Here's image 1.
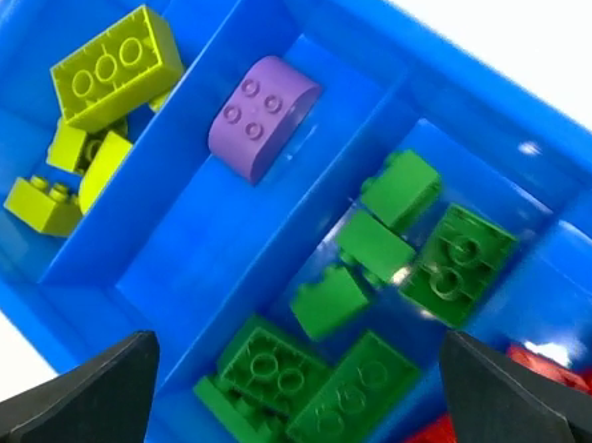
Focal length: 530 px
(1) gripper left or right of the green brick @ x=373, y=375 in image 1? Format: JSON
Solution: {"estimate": "left"}
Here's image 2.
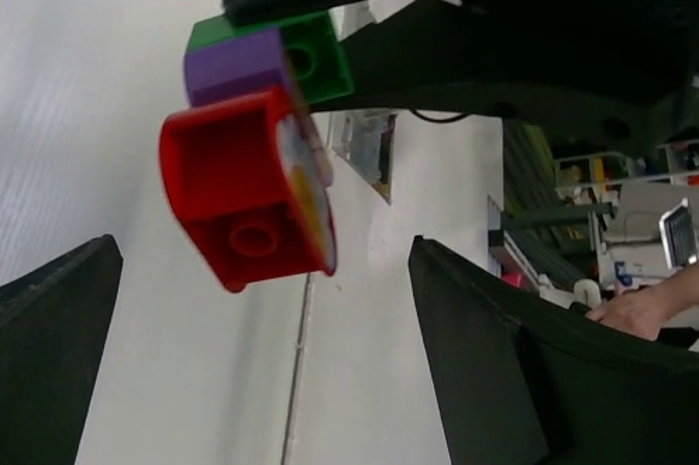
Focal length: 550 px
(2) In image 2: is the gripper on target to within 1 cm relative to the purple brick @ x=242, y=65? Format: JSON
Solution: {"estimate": false}
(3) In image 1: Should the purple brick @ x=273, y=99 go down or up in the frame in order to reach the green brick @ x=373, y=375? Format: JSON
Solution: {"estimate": "down"}
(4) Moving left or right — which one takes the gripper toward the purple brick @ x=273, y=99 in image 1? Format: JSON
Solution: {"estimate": "left"}
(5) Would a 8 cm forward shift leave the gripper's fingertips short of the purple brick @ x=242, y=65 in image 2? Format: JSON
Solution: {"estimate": false}
